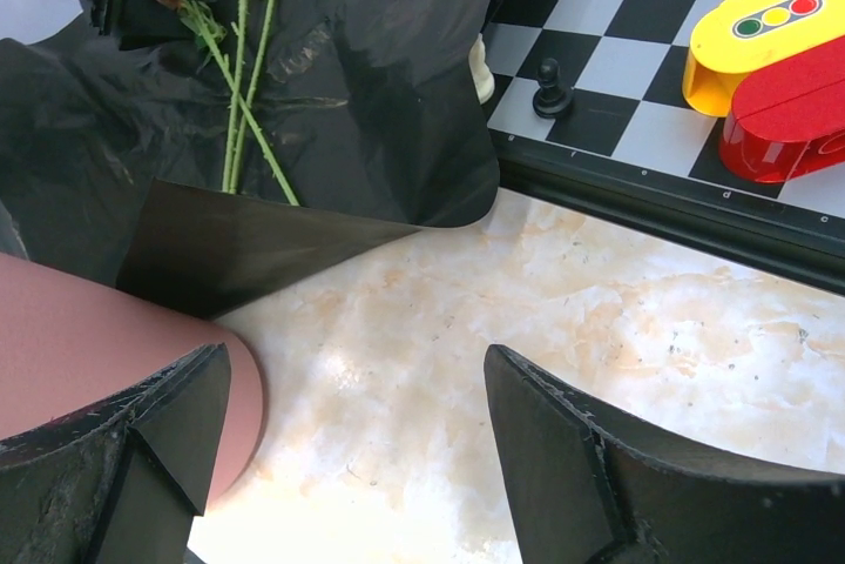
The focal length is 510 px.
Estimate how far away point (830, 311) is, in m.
0.226
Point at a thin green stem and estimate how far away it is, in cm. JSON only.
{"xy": [236, 170], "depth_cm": 41.0}
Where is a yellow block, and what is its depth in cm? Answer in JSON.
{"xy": [751, 32], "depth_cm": 21.3}
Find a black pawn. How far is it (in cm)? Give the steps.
Pixel: (554, 96)
Opposite edges: (552, 59), (552, 118)
Span in the image = 118 − 59 = 59 px
Physical span ≈ 3.1 cm
Distance from the camera = focal length × physical span ÷ span in the image = 510 × 3.1 ÷ 59 = 26.8 cm
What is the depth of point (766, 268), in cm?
24.0
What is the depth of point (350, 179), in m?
0.363
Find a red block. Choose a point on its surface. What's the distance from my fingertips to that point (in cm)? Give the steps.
Where the fingertips would meet: pixel (352, 355), depth ≈ 14.9 cm
Red block: pixel (792, 132), depth ≈ 19.5 cm
Forward = object depth − fingertip depth = 19.5 − 14.9 = 4.6 cm
Right of the fingertips ≈ 17.0 cm
Down from the fingertips ≈ -8.0 cm
Total distance = √(forward² + right² + down²) = √(4.6² + 17.0² + (-8.0)²) = 19.3 cm
